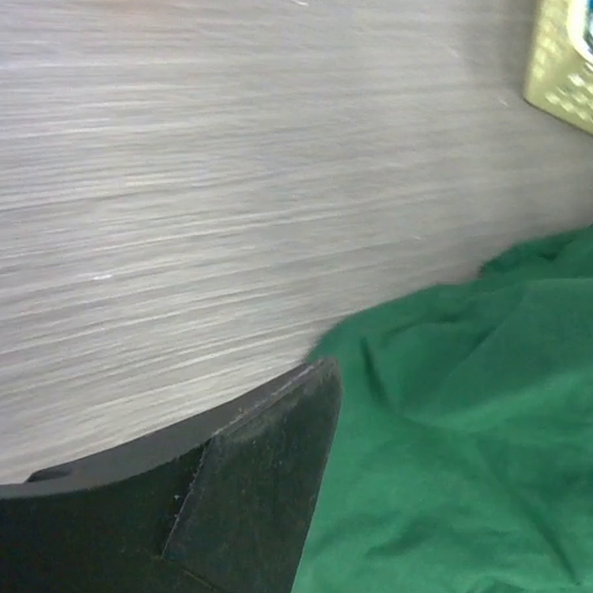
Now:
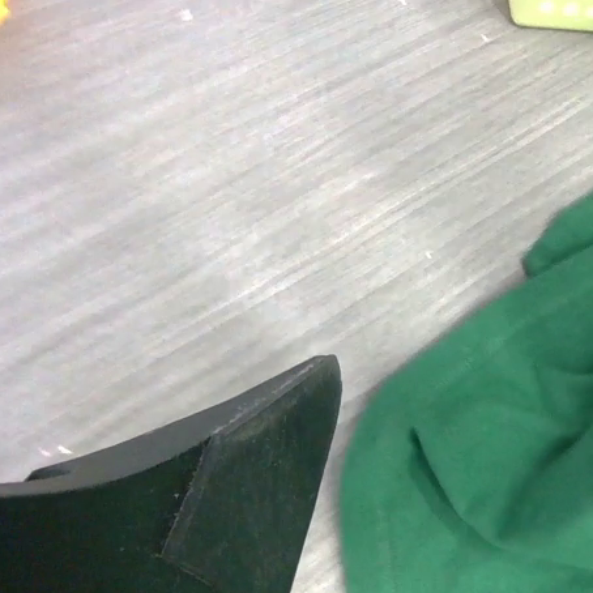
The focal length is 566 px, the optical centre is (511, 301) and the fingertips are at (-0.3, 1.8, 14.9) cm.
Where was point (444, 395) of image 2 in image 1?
[395, 326]
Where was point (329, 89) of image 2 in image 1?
[385, 93]
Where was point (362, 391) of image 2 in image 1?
[337, 312]
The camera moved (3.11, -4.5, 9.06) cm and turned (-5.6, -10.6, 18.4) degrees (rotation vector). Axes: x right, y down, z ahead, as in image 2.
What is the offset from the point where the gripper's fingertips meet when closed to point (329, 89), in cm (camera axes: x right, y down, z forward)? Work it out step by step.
Match in image 1: (385, 93)
Lens distortion: small
Without the rotation = (385, 93) rotated by (5.6, 10.6, -18.4) degrees = (420, 72)
Parallax in x = 420 − 329 = 91 px
Pixels from centre = 420 − 511 = -91 px
Depth = (focal length × move right − pixels from centre × move ahead) ÷ parallax = (566 × 3.11 − (-91) × 9.06) ÷ 91 = (1760.26 − (-824.46)) ÷ 91 = 2584.72 ÷ 91 = 28.4 cm
Right of the camera = (x − centre x) × depth ÷ focal length = (329 − 511) × 28.4 ÷ 566 = -9.1 cm
Down from the camera = (y − centre y) × depth ÷ focal length = (89 − 301) × 28.4 ÷ 566 = -10.6 cm
From the fingertips = (right, down, depth) − fingertips = (-9.1, -10.6, 28.4) − (-0.3, 1.8, 14.9) = (-8.8, -12.4, 13.5) cm
If I closed now, would that point be between the fingertips? no
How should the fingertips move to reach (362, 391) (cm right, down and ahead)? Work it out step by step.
Match in image 1: (337, 312)
Lens distortion: small
Without the rotation = (337, 312) rotated by (5.6, 10.6, -18.4) degrees = (448, 294)
Parallax in y = 294 − 391 = -97 px
Pixels from centre = 294 − 301 = -7 px
Depth = (focal length × move down − pixels from centre × move ahead) ÷ parallax = (566 × (-4.5) − (-7) × 9.06) ÷ (-97) = (-2547 − (-63.42)) ÷ (-97) = -2483.58 ÷ (-97) = 25.6 cm
Right of the camera = (x − centre x) × depth ÷ focal length = (362 − 511) × 25.6 ÷ 566 = -6.7 cm
Down from the camera = (y − centre y) × depth ÷ focal length = (391 − 301) × 25.6 ÷ 566 = 4.1 cm
From the fingertips = (right, down, depth) − fingertips = (-6.7, 4.1, 25.6) − (-0.3, 1.8, 14.9) = (-6.4, 2.3, 10.7) cm
If I closed now, would that point be between the fingertips? no
